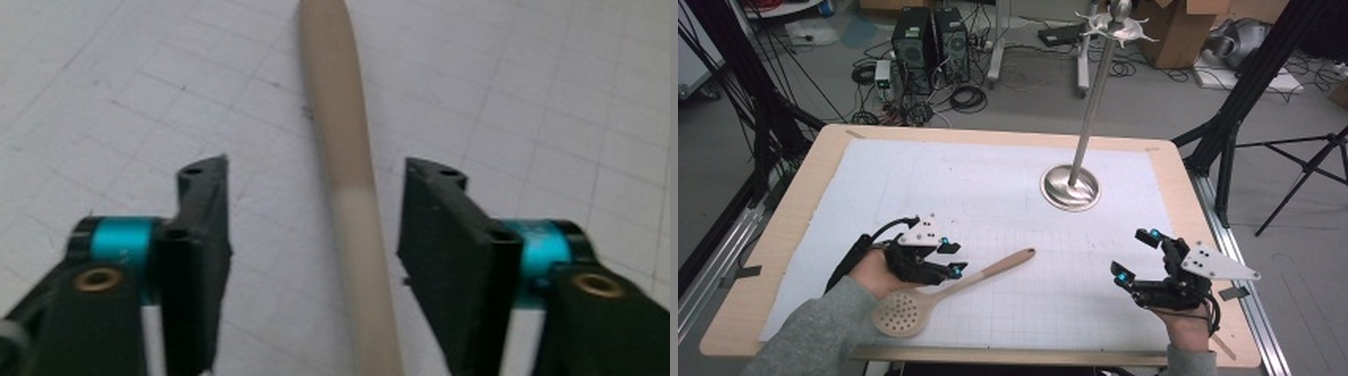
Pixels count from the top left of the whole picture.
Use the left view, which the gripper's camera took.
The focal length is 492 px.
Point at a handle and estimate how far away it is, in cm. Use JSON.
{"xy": [344, 161], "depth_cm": 18.3}
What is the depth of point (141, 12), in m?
0.24
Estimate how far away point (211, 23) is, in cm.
23.4
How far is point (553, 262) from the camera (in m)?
0.08
